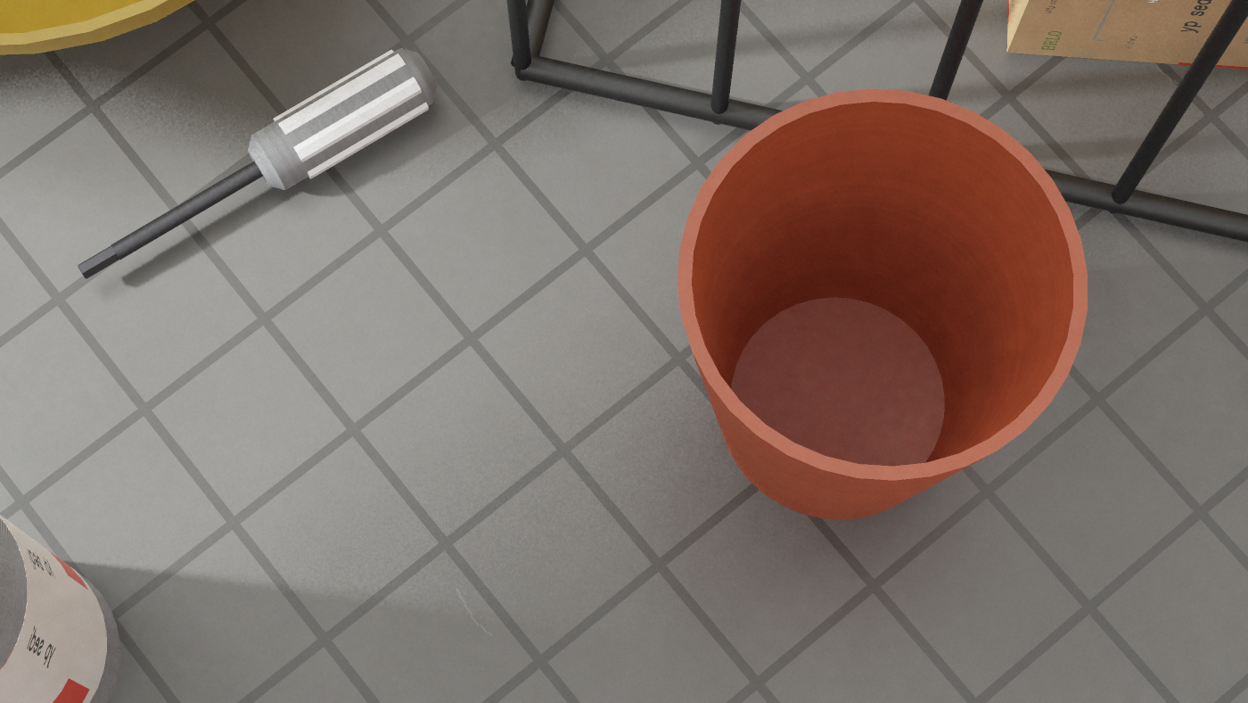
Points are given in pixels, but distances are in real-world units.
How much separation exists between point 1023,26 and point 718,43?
0.09 meters

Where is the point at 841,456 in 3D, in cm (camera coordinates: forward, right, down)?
(55.0, 5.5, 2.6)

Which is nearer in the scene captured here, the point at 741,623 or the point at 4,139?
the point at 741,623

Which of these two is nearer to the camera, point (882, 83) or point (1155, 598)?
point (1155, 598)

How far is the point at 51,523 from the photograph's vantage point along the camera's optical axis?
54.9 centimetres

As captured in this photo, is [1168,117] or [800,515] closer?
[1168,117]

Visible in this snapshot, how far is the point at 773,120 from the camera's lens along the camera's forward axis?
1.535ft

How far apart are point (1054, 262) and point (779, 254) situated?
80 mm

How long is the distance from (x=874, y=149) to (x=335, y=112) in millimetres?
150

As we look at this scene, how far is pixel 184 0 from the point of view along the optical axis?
538mm

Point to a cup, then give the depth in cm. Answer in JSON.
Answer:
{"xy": [877, 297], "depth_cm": 55.6}

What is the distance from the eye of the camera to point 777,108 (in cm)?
58.0

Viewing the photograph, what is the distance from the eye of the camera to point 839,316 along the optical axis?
560 millimetres

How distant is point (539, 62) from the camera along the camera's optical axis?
57.5cm

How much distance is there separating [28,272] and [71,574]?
0.10 m

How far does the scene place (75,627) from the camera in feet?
1.62

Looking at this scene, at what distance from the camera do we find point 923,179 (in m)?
0.50

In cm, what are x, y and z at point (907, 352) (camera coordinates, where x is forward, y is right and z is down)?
(55.7, 7.2, 0.0)
